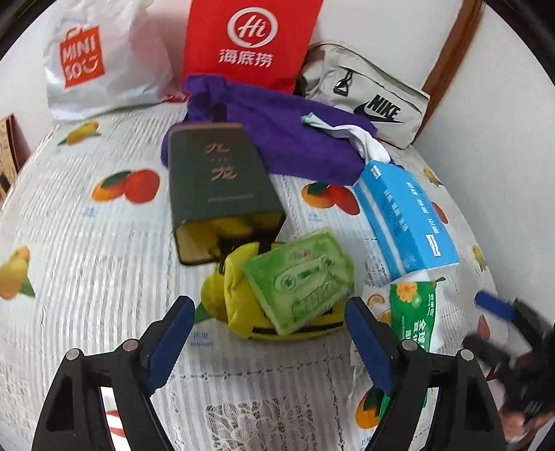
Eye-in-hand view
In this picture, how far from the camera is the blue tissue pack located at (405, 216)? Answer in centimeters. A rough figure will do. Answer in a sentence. Looking through the camera, the blue tissue pack located at (405, 216) is about 21 centimeters away.
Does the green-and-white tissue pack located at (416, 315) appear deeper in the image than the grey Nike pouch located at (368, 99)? No.
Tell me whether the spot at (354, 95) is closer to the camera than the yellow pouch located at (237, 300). No.
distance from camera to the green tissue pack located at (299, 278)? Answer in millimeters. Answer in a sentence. The distance between the lens and the green tissue pack located at (299, 278) is 136 millimeters.
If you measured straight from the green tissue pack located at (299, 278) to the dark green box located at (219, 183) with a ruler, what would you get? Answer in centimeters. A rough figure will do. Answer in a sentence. The dark green box located at (219, 183) lies at a distance from the green tissue pack located at (299, 278) of about 8 centimeters.
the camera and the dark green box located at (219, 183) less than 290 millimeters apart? Yes.
